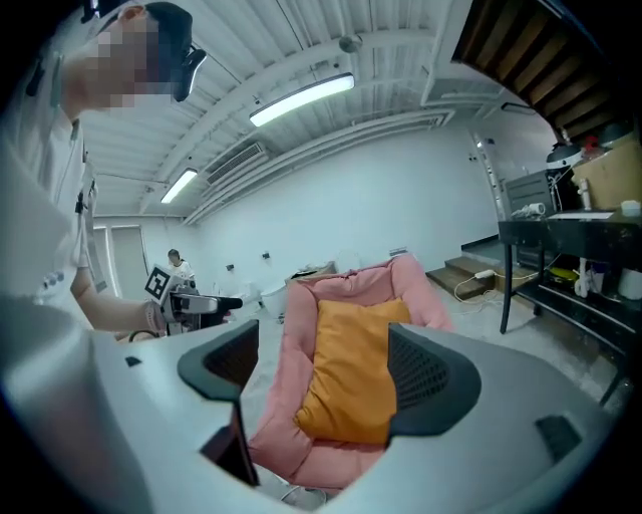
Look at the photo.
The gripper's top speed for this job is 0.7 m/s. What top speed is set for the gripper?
The gripper's top speed is set to 0.7 m/s.

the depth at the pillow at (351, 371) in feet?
From the viewpoint of this photo, the pillow at (351, 371) is 1.3 feet away.

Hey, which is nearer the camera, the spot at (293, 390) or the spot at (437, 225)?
Depth-wise, of the spot at (293, 390) and the spot at (437, 225), the nearer is the spot at (293, 390).

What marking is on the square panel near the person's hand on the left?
It has a black-and-white blocky square pattern, like a tracking marker.

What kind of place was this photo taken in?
An indoor room with white walls

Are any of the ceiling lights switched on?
Yes, they are lit.

